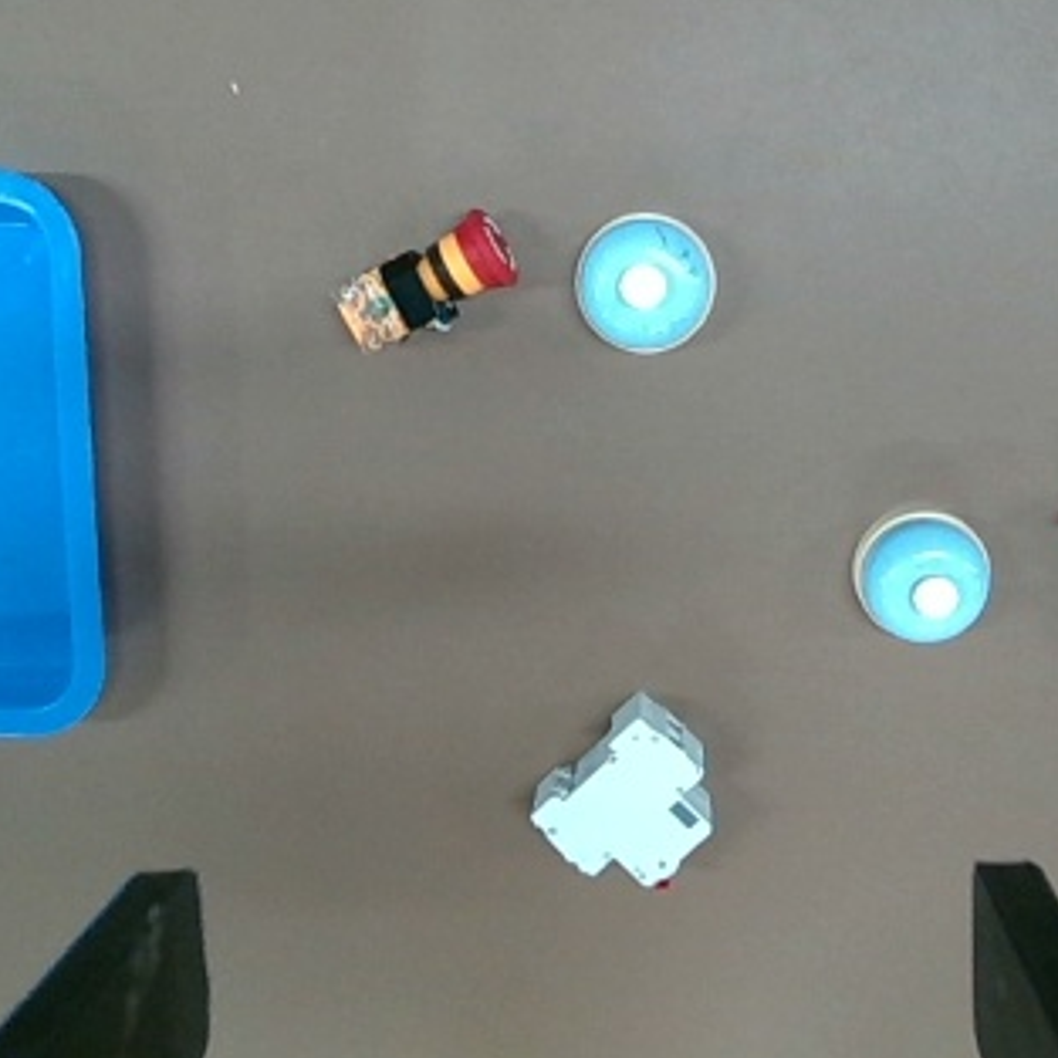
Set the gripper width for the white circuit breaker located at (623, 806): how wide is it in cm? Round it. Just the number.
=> 8
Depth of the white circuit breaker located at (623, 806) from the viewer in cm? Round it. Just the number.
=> 61
